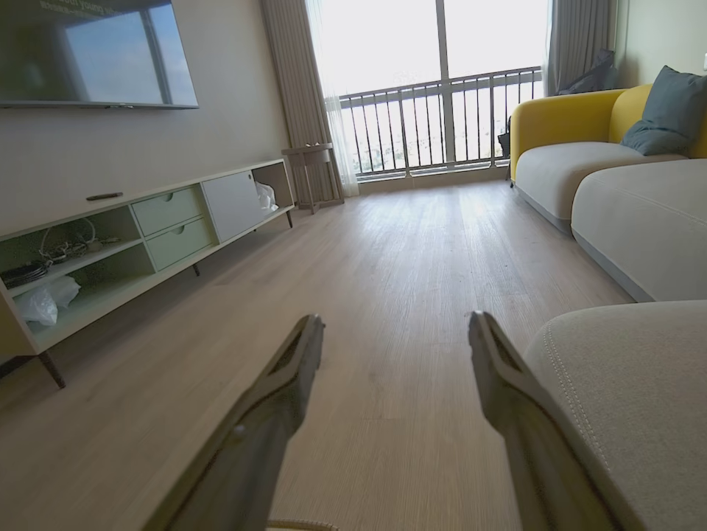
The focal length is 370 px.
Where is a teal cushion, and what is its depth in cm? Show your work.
Position in the image: (663, 133)
Edge pixels: (652, 154), (689, 74)
Apparent span = √((689 - 652)² + (154 - 74)²) = 88 px
Real span ≈ 32.2 cm
Depth = focal length × real span / apparent span = 370 × 32.2 / 88 = 135.4 cm
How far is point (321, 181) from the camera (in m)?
3.171
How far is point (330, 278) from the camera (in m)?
1.607
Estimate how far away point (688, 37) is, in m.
1.831
